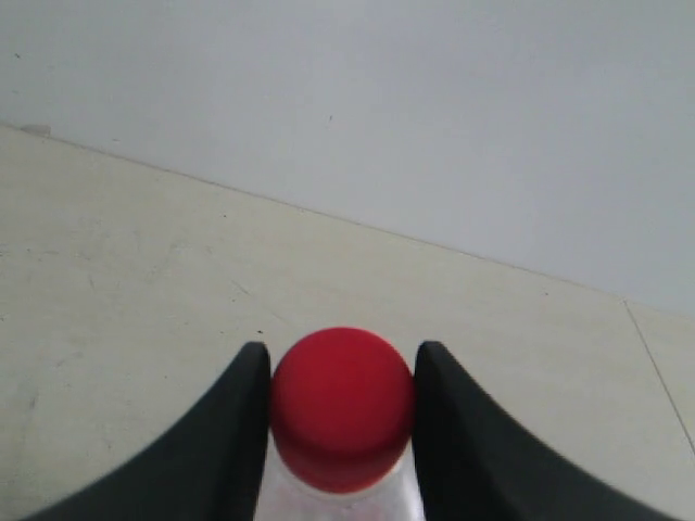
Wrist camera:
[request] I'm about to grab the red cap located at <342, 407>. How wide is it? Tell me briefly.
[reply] Best guess: 0.028 m.
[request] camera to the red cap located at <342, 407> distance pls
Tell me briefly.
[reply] About 0.104 m from the camera.
